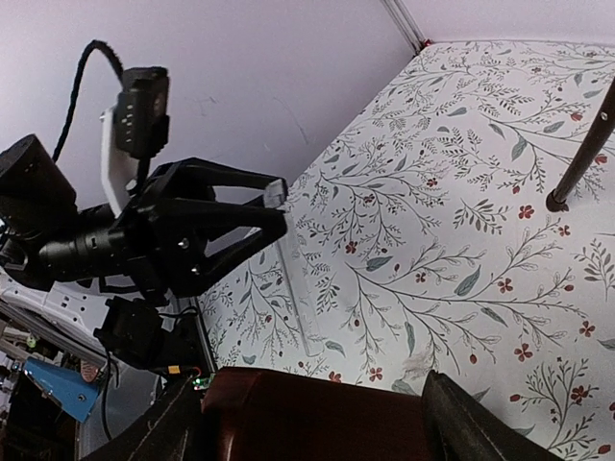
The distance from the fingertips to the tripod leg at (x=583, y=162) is 21.3 centimetres.
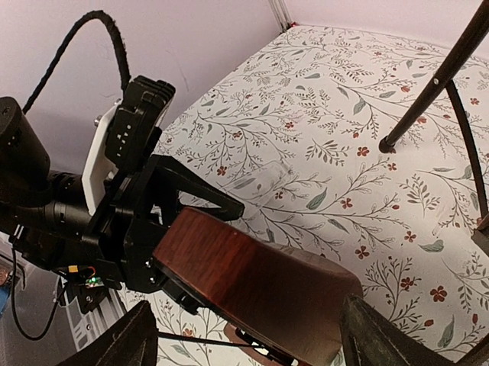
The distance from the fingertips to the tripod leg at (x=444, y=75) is 19.7 centimetres.
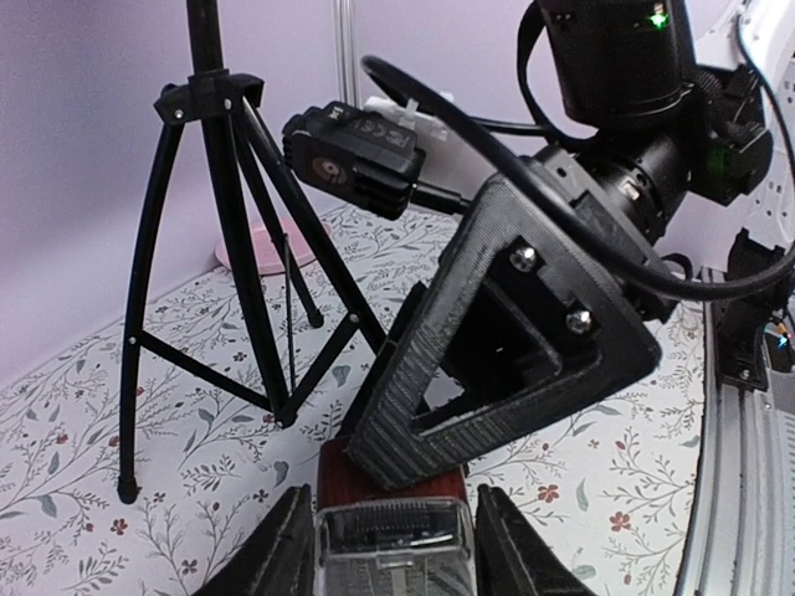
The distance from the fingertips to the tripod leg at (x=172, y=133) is 22.9 centimetres.
